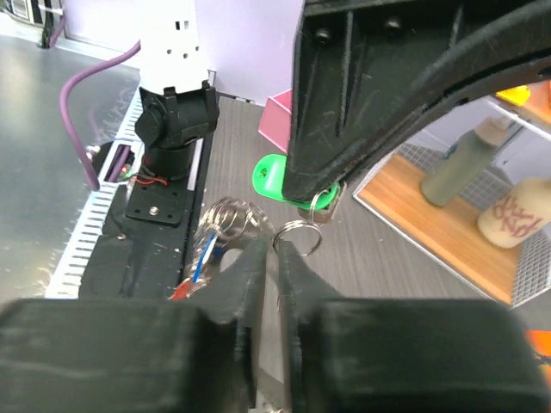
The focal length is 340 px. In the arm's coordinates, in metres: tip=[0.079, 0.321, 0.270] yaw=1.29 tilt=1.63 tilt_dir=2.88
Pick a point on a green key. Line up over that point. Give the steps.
Green key: pixel (269, 174)
Going straight down, the gripper lands at: (194, 395)
Offset right in the picture ~ -0.004 m
Offset up in the picture ~ 0.039 m
Picture right, in the arm's axes = (cos(yaw), sin(yaw)) = (cos(1.29), sin(1.29)) = (0.277, 0.961)
Picture up, in the arm's axes = (-sin(yaw), cos(yaw)) = (-0.961, 0.277)
Move = offset right * picture right + offset up * picture up = -0.004 * (0.277, 0.961) + 0.039 * (-0.961, 0.277) = (-0.039, 0.007) m
Target = tip + move = (0.079, 0.321) + (-0.039, 0.007) = (0.040, 0.328) m
Distance to move = sqrt((-0.039)**2 + 0.007**2) = 0.040 m
Lined up before moving (within 0.02 m)? 0.040 >= 0.02, so no
